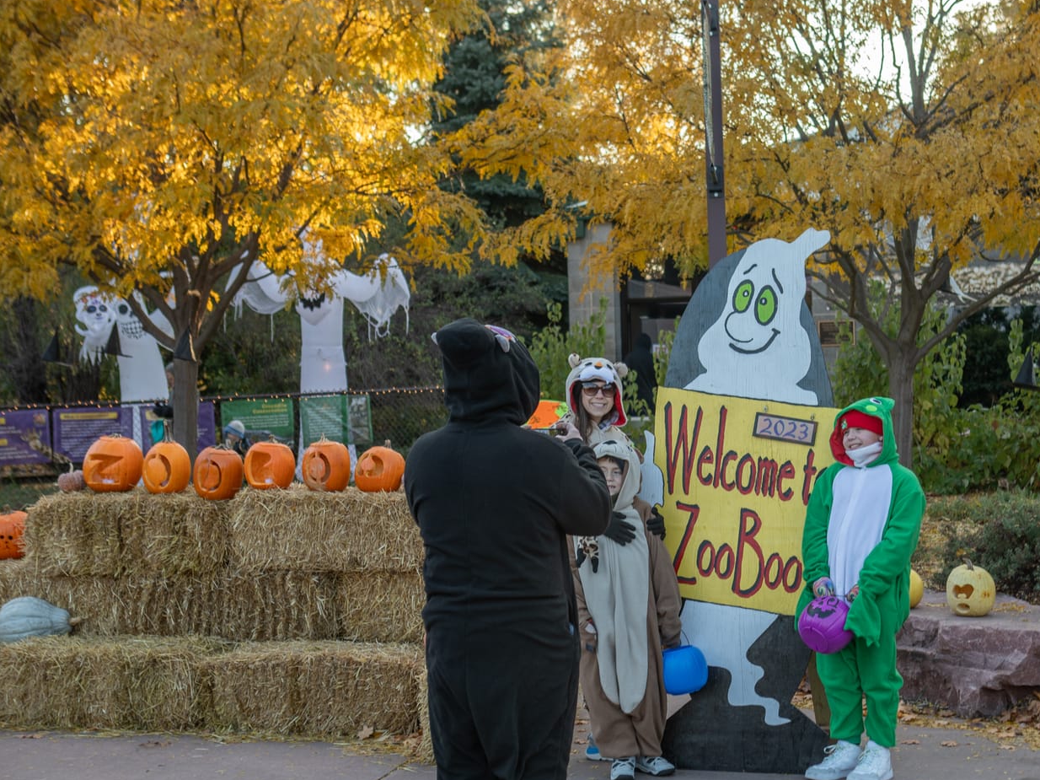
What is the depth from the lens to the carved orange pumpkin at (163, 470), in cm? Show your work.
Opposite edges: (166, 440), (166, 493)
Physical size across the line of sight ≈ 27.7 cm
Size in pixels = 493 - 440 = 53 px
Focal length ≈ 1380 px
Depth = focal length · physical size / size in pixels = 1380 · 27.7 / 53 = 721.2 cm
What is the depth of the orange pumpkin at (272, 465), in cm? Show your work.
Opposite edges: (243, 465), (296, 465)
Physical size across the line of sight ≈ 27.6 cm
Size in pixels = 296 - 243 = 53 px
Depth = focal length · physical size / size in pixels = 1380 · 27.6 / 53 = 718.6 cm
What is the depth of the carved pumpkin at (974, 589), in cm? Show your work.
Opposite edges: (971, 563), (971, 617)
Physical size across the line of sight ≈ 27.4 cm
Size in pixels = 617 - 563 = 54 px
Depth = focal length · physical size / size in pixels = 1380 · 27.4 / 54 = 700.2 cm
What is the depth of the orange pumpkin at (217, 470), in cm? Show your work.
Opposite edges: (217, 447), (217, 500)
Physical size across the line of sight ≈ 27.2 cm
Size in pixels = 500 - 447 = 53 px
Depth = focal length · physical size / size in pixels = 1380 · 27.2 / 53 = 708.2 cm
